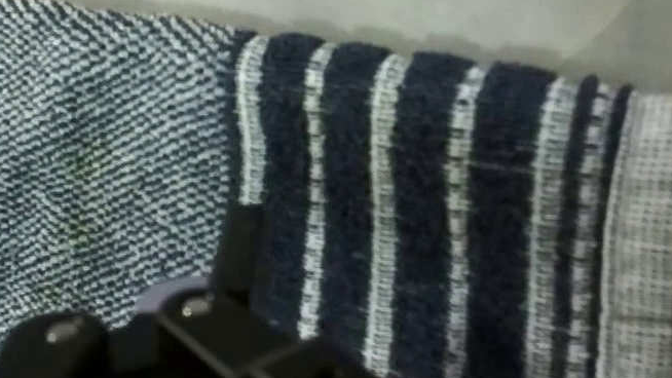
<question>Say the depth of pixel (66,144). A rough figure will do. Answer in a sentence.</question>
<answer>It's 23 centimeters away.</answer>
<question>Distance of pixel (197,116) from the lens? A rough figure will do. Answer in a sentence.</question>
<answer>Its depth is about 20 centimeters.</answer>
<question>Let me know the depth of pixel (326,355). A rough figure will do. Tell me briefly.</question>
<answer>Close to 10 centimeters.</answer>
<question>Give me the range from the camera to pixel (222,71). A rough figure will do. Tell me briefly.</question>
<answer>Maybe 19 centimeters.</answer>
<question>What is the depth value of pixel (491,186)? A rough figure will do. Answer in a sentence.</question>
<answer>Its depth is about 16 centimeters.</answer>
